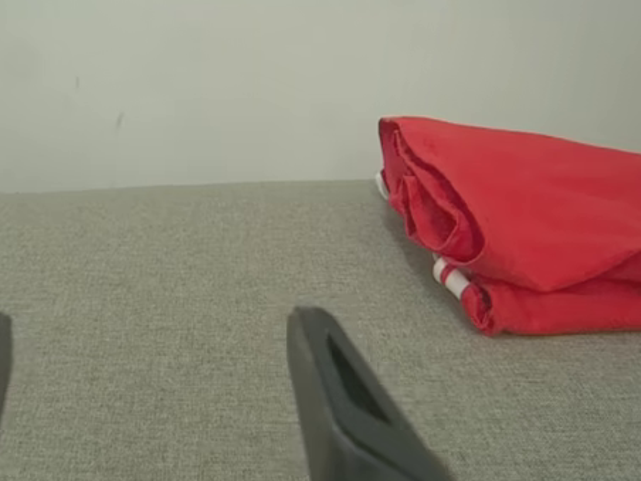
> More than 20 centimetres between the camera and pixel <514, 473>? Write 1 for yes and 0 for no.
1
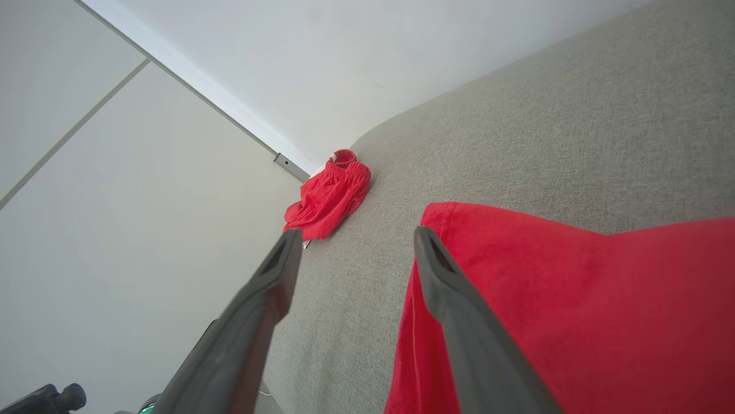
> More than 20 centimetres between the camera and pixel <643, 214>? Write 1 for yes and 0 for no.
0
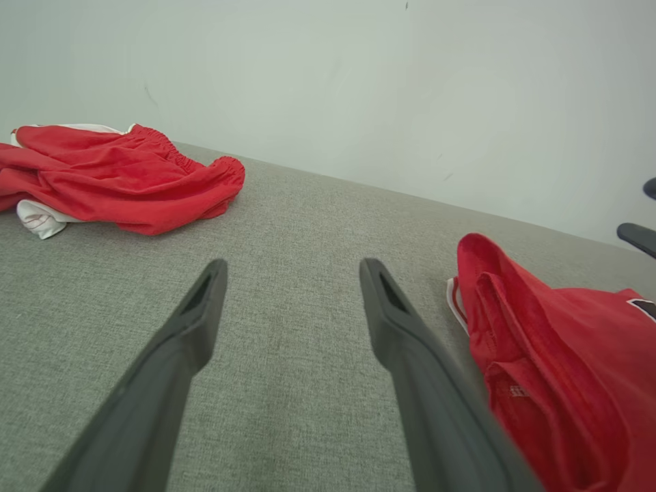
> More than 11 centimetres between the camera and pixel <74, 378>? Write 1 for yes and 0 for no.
1
